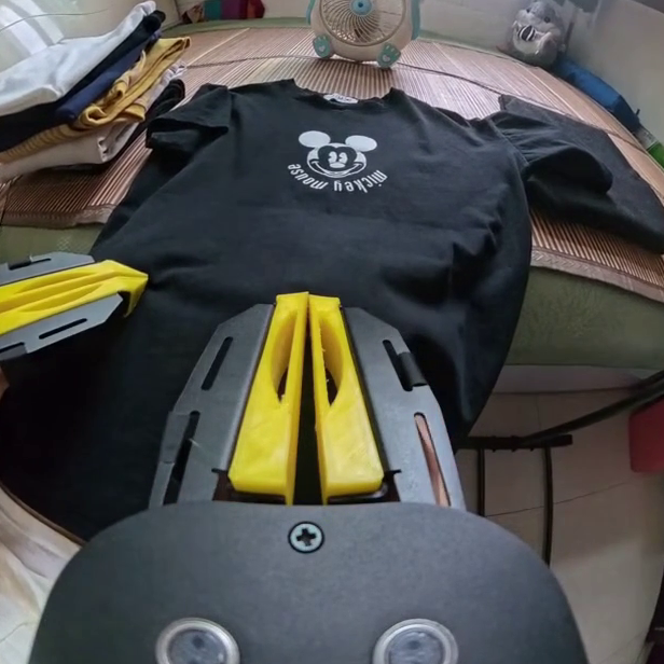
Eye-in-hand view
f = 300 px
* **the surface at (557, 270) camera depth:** 33.4 cm
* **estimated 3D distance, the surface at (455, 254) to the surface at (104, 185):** 54.2 cm
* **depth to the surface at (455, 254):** 30.6 cm
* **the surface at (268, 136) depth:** 43.5 cm
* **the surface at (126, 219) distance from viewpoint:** 34.1 cm
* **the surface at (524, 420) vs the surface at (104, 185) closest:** the surface at (104, 185)
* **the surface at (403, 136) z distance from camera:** 45.6 cm
